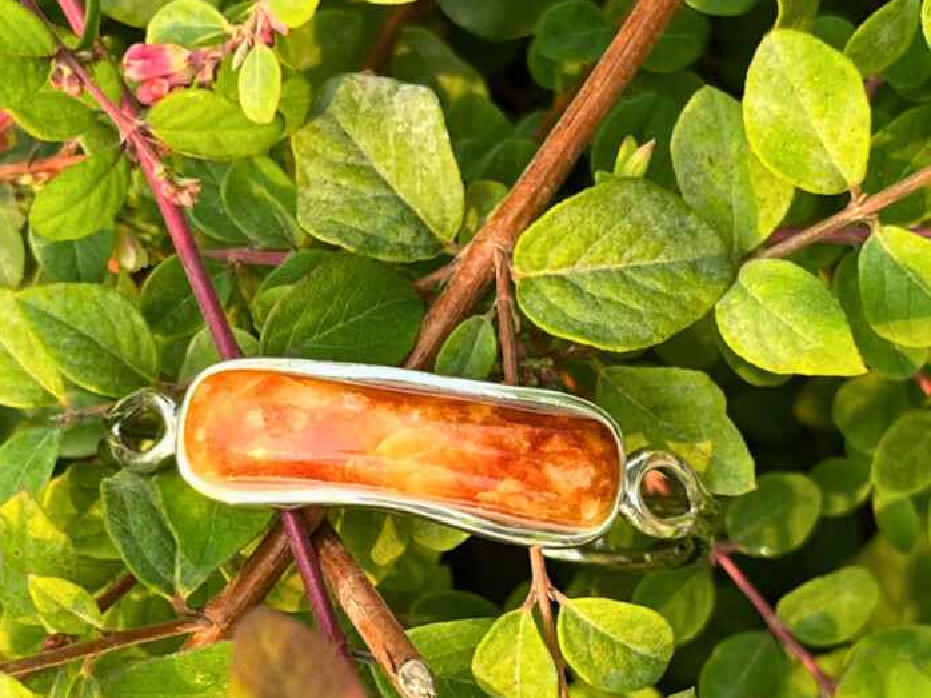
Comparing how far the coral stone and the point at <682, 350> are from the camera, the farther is the point at <682, 350>.
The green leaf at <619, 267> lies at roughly 18 cm from the camera.
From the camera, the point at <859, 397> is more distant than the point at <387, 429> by 5 cm.
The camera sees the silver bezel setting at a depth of 18 cm.
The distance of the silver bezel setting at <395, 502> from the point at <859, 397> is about 7 cm.
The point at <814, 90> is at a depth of 18 cm.
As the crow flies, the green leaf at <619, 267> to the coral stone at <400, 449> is 3 cm.
